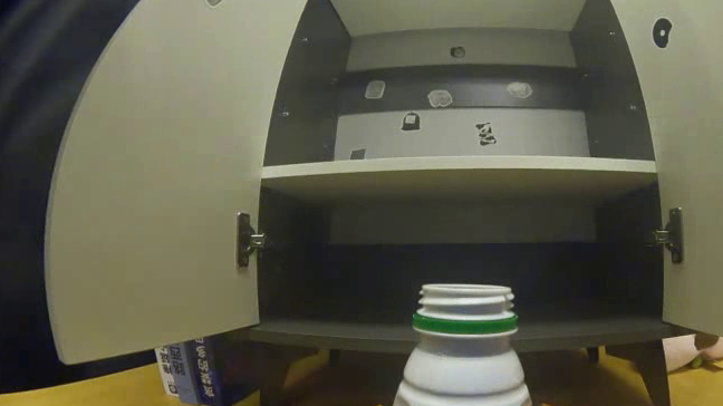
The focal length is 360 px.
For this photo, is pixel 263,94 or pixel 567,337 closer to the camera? pixel 567,337
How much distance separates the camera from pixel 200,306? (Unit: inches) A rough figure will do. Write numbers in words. twelve inches
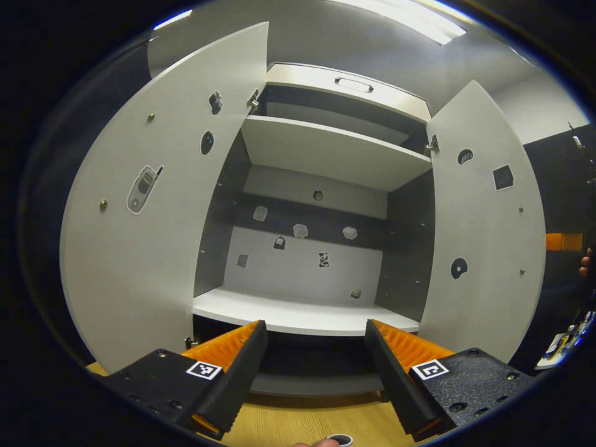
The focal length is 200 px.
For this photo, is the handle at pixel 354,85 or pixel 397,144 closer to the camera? the handle at pixel 354,85
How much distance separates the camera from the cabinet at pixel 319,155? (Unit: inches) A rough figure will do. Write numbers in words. twenty inches
